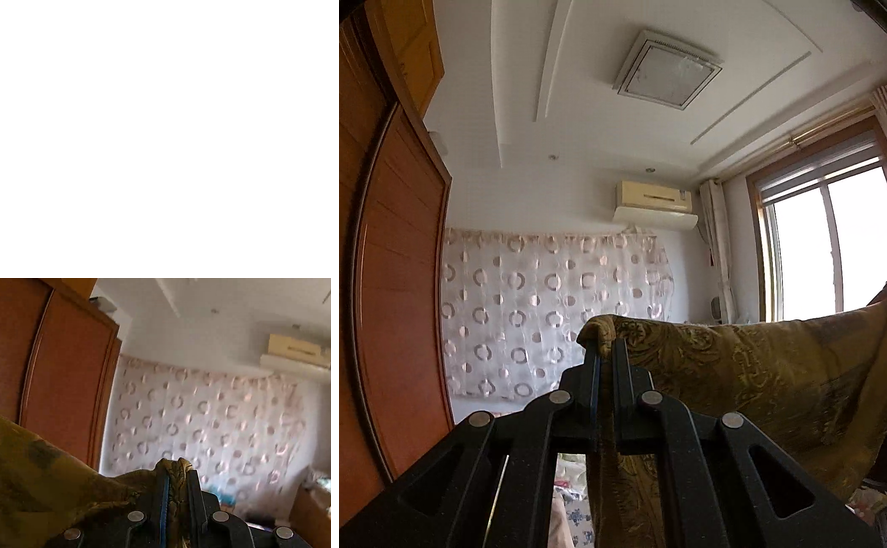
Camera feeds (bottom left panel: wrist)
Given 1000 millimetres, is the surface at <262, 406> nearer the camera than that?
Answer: No.
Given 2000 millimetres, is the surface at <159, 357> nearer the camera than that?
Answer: No.
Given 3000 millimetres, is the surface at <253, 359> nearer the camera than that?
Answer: Yes.
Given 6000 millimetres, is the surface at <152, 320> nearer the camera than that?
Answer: Yes.
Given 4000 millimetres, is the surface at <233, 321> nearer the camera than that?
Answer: Yes.
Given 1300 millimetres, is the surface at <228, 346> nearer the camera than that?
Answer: No.
